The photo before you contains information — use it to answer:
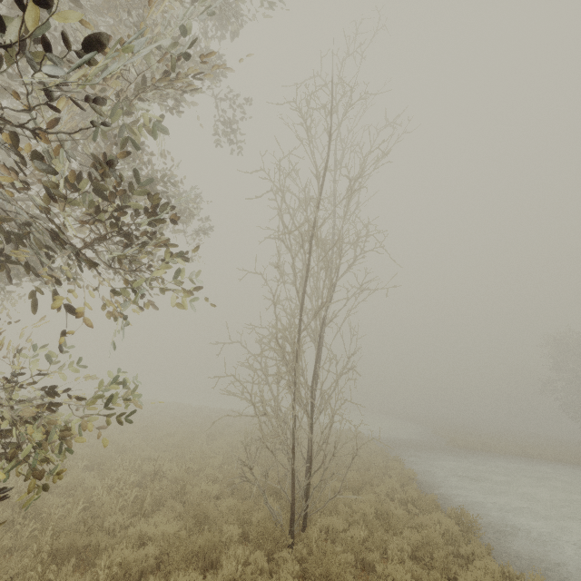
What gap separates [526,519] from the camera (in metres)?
10.4

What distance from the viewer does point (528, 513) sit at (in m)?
11.1

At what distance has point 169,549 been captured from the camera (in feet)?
18.6

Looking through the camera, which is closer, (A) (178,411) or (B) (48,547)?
(B) (48,547)

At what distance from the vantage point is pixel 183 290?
3.96 metres

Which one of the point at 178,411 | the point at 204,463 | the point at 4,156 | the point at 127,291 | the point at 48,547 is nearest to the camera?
the point at 127,291

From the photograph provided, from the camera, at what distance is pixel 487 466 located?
61.6 ft

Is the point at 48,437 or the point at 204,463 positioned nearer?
the point at 48,437

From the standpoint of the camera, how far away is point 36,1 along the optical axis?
1.33 m

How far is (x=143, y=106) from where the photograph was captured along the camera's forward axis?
3053 mm

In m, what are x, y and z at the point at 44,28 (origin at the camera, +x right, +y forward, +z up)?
(-1.82, 2.16, 1.95)

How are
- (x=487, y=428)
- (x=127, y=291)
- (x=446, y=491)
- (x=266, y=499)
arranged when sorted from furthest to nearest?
(x=487, y=428) > (x=446, y=491) > (x=266, y=499) > (x=127, y=291)

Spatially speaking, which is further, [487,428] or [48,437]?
[487,428]

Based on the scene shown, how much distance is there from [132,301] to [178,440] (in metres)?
14.6

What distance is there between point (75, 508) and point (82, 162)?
26.1 ft

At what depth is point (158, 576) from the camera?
5.36 metres

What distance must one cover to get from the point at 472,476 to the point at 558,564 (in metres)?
9.48

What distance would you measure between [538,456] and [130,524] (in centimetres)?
2957

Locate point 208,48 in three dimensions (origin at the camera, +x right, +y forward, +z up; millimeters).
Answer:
(-2162, 7645, 6366)

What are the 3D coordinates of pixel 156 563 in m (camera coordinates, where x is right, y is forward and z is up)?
(-2.65, 5.75, -5.40)
